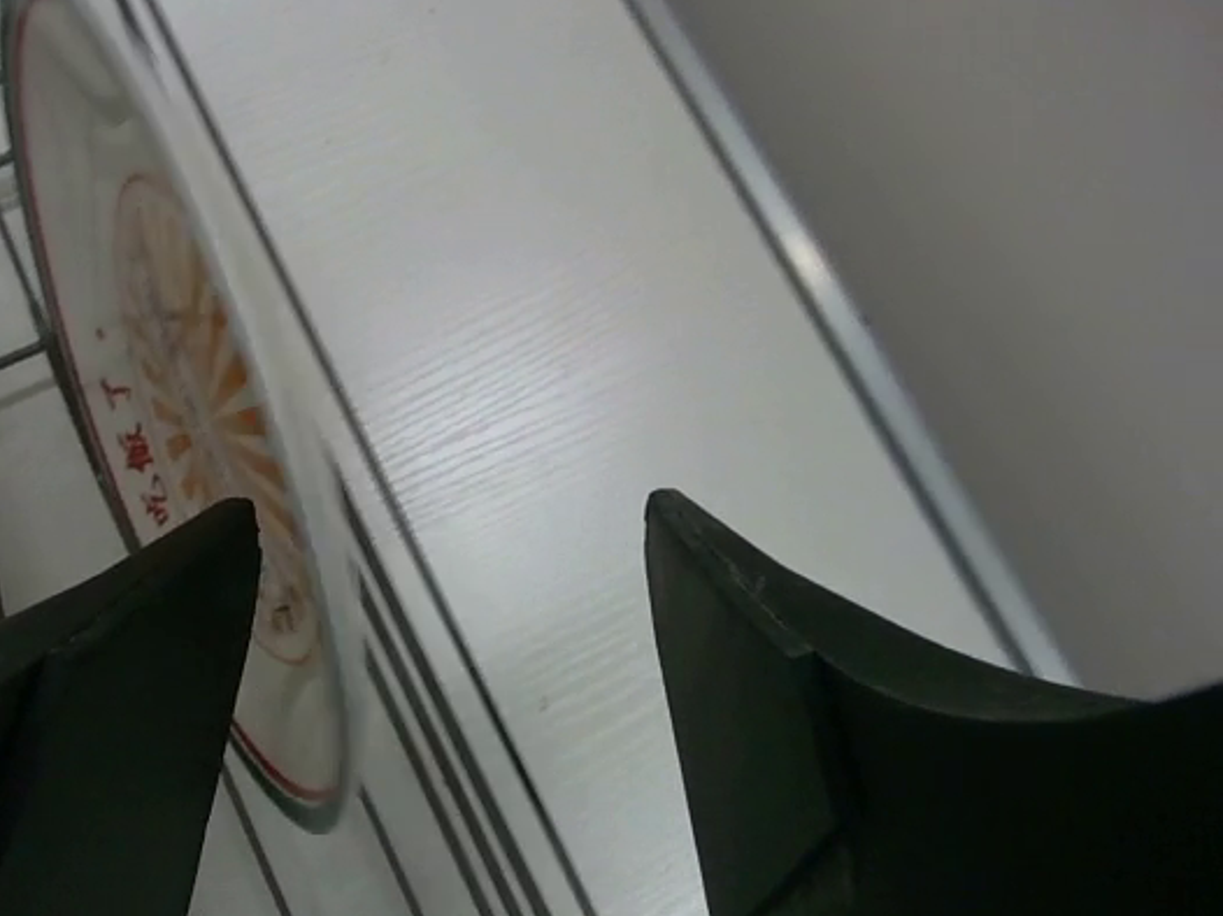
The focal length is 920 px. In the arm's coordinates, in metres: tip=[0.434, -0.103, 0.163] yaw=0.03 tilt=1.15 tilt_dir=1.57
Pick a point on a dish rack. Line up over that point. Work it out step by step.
Dish rack: pixel (449, 835)
Spot straight below the gripper: (434, 582)
Offset right in the picture ≈ 0.005 m
Offset up in the picture ≈ -0.072 m
Picture right, in the arm's axes = (cos(yaw), sin(yaw)) = (cos(0.03), sin(0.03)) = (1.000, 0.030)
Picture up, in the arm's axes = (-sin(yaw), cos(yaw)) = (-0.030, 1.000)
Move = offset right × picture right + offset up × picture up = 0.005 × (1.000, 0.030) + (-0.072) × (-0.030, 1.000) = (0.007, -0.072) m
Target = tip + move = (0.434, -0.103) + (0.007, -0.072) = (0.441, -0.175) m
Distance to move = √(0.007² + (-0.072)²) = 0.072 m
Lined up already (within 0.02 m)? 0.072 ≥ 0.02, so no
